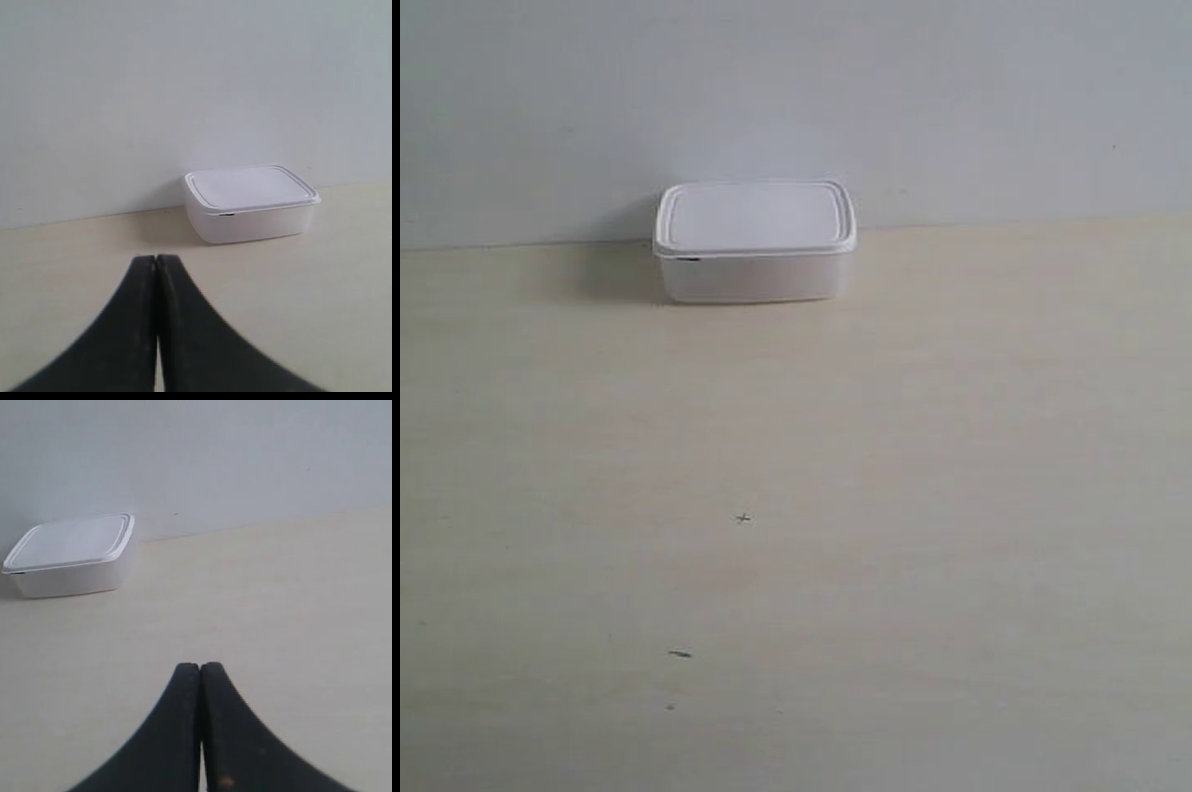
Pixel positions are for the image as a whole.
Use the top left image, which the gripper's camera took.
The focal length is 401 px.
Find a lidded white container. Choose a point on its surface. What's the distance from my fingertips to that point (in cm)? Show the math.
Where the fingertips would meet: at (156, 284), depth ≈ 12.0 cm
Lidded white container: at (251, 214), depth ≈ 56.8 cm
Forward = object depth - fingertip depth = 56.8 - 12.0 = 44.8 cm
Right of the fingertips ≈ 13.9 cm
Down from the fingertips ≈ 2.0 cm
Distance = √(forward² + right² + down²) = √(44.8² + 13.9² + 2.0²) = 46.9 cm
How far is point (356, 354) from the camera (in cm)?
41.6
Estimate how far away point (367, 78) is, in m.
0.663
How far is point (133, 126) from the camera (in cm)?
60.6
